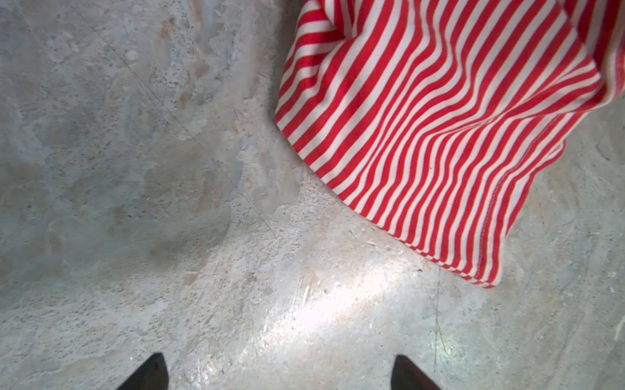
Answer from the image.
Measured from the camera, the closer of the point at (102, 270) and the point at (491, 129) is the point at (102, 270).
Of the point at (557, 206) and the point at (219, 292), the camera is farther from the point at (557, 206).
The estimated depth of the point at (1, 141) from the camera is 11.8 cm.
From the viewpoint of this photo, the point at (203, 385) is 15.6 cm away.
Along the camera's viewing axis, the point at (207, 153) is 15.1 cm out.
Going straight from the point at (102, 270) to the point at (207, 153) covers 8.0 cm.
